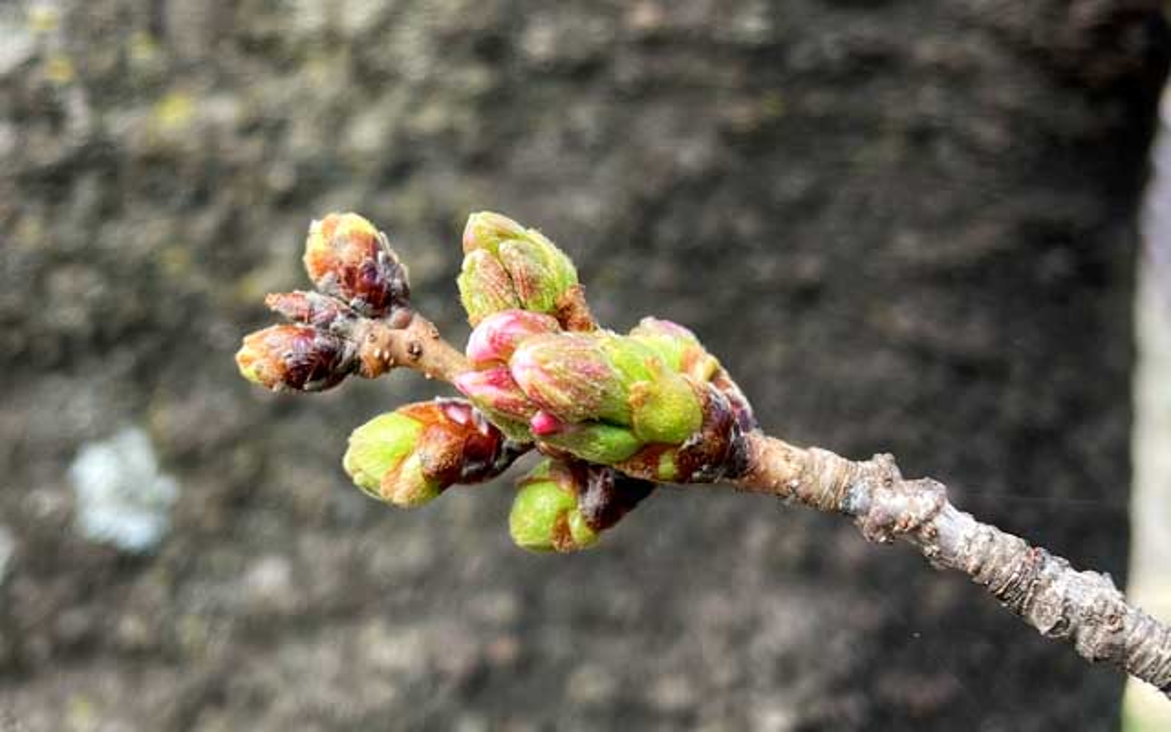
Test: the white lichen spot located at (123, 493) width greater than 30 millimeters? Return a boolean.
False
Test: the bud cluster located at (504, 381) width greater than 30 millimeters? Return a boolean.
False
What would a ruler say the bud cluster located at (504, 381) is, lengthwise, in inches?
Around 1.1 inches, longest side.
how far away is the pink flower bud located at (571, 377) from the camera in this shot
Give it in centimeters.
Close to 7.7 centimeters.
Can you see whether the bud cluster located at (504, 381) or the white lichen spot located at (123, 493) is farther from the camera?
The white lichen spot sits farther back.
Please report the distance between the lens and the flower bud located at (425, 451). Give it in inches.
Estimated at 3.4 inches.
